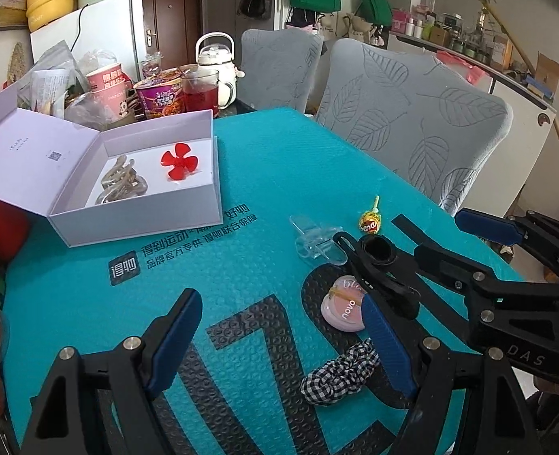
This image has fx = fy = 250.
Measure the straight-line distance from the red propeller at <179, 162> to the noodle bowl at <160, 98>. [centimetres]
26.3

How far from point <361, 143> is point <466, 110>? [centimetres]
25.2

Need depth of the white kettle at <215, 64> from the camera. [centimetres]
47.2

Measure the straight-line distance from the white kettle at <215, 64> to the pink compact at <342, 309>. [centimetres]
56.1

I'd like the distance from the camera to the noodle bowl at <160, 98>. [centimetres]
45.3

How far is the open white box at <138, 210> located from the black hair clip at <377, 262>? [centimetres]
25.0

